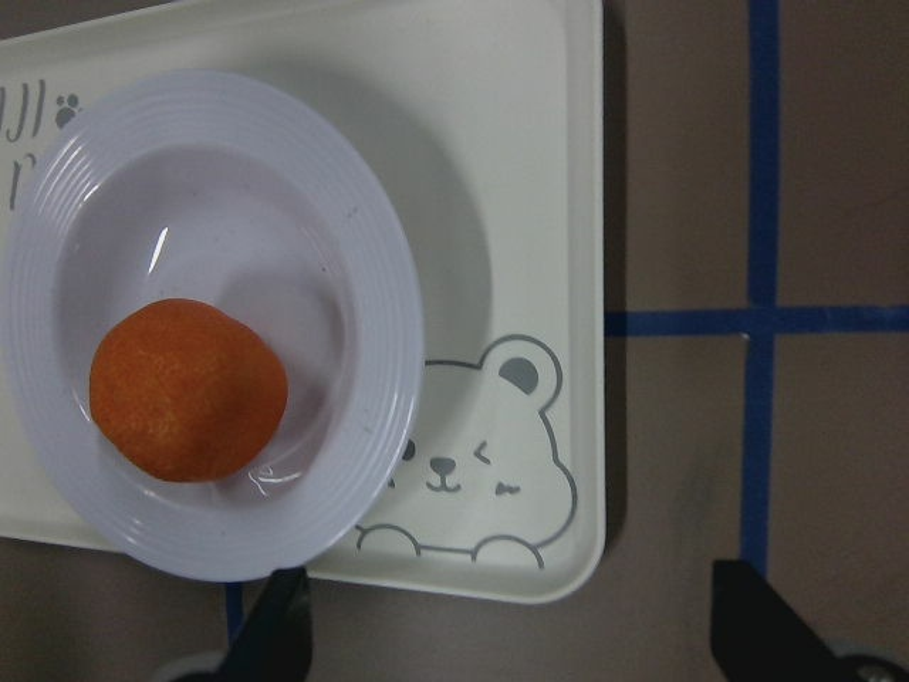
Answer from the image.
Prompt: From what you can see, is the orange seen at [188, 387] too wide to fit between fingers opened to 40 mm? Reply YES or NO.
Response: YES

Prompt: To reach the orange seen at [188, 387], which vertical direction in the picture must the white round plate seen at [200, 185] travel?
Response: down

